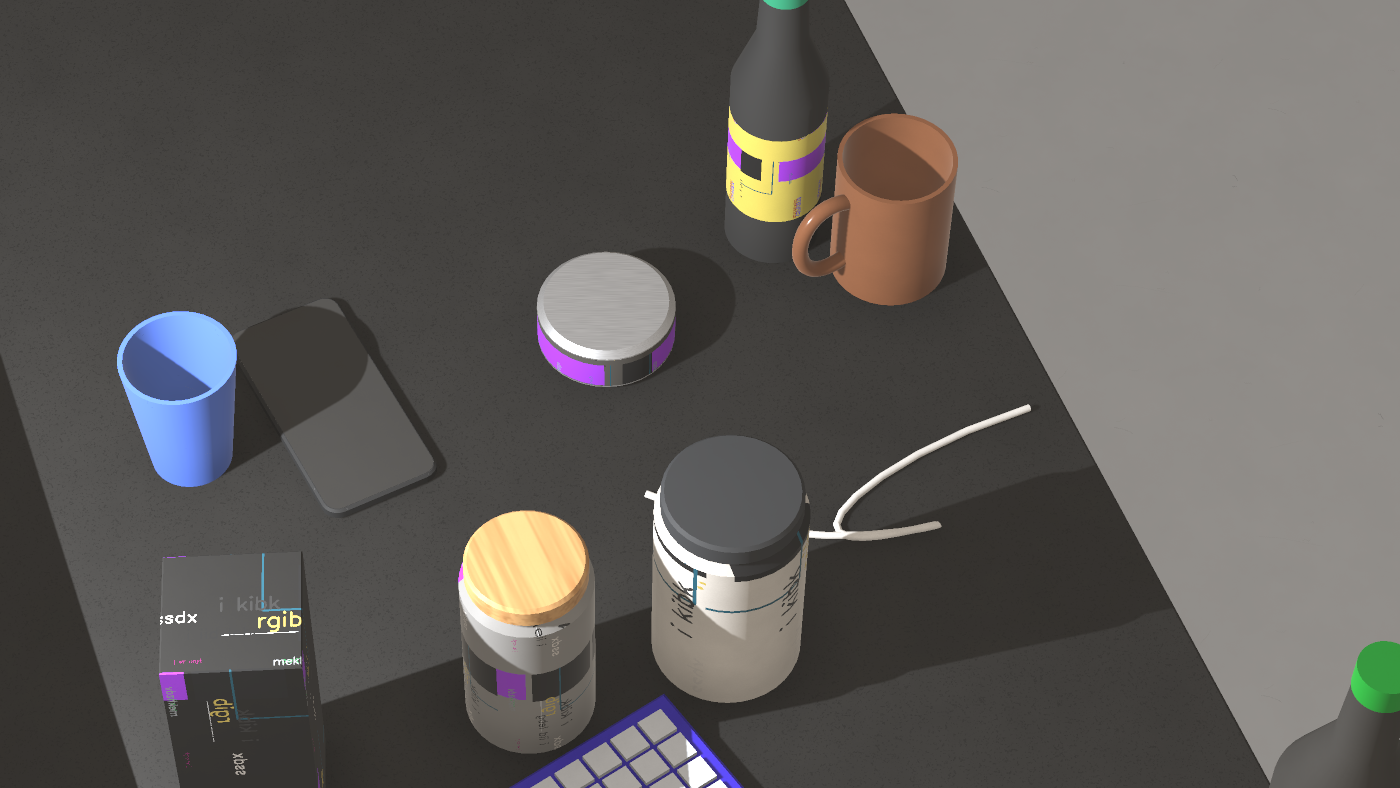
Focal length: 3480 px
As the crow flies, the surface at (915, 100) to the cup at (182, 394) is 1.35 m.
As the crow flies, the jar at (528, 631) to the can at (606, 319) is 0.31 m.
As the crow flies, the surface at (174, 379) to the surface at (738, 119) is 0.37 m.
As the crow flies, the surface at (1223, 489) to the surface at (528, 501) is 1.11 m.
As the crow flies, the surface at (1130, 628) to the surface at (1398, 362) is 1.17 m.
